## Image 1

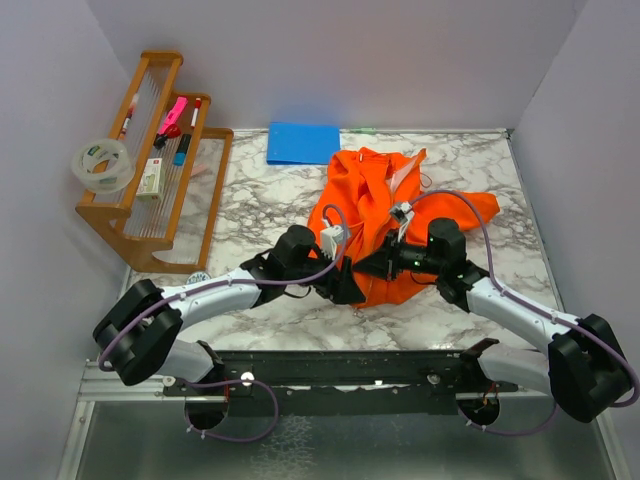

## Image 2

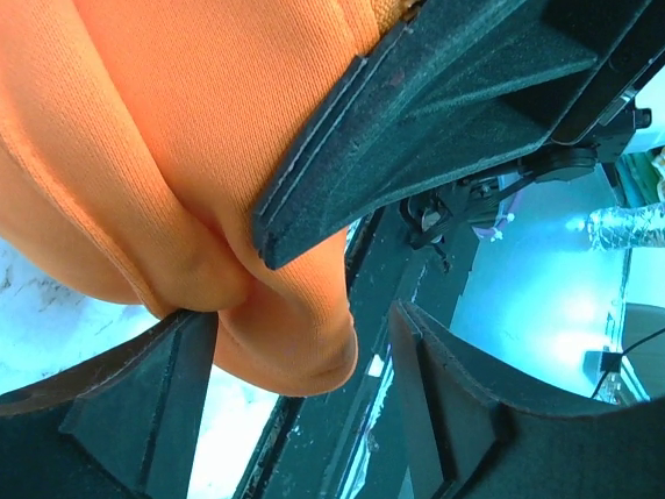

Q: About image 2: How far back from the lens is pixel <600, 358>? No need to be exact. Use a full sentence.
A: From the look of it, pixel <600, 358> is 69 cm from the camera.
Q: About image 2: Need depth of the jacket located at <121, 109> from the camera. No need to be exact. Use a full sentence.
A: The camera depth at the jacket located at <121, 109> is 8 cm.
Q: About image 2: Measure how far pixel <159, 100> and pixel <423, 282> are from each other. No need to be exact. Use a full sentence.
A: The straight-line distance between pixel <159, 100> and pixel <423, 282> is 33 cm.
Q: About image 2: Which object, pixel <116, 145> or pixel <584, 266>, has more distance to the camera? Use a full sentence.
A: Of pixel <116, 145> and pixel <584, 266>, the more distant from the viewpoint is pixel <584, 266>.
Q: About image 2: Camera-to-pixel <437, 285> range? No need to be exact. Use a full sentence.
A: Relative to the camera, pixel <437, 285> sits at a depth of 40 cm.
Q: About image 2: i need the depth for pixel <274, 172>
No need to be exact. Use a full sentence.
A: From the look of it, pixel <274, 172> is 8 cm from the camera.
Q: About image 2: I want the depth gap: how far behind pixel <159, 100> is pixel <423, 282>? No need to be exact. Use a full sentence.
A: The range offset of pixel <423, 282> beyond pixel <159, 100> is 31 cm.
